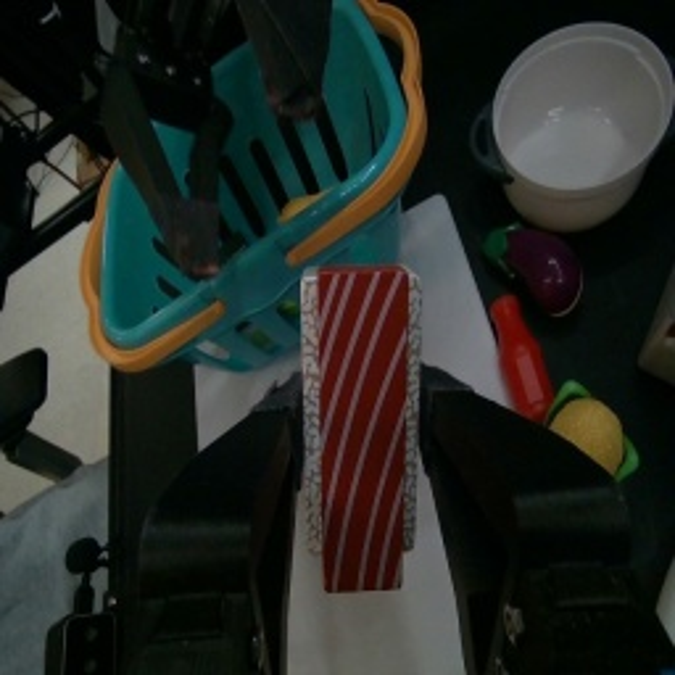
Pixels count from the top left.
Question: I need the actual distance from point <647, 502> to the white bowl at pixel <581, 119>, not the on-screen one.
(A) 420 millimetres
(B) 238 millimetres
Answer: B

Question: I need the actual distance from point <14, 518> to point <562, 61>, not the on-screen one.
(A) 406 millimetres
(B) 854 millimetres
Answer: B

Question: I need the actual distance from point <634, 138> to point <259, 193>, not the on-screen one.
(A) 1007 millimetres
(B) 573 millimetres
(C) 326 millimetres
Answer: C

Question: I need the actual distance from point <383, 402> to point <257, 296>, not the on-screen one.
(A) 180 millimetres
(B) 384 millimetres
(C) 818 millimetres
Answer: A

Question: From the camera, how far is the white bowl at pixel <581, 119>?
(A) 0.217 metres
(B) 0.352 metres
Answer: B

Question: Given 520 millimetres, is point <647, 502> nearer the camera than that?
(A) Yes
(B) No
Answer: A

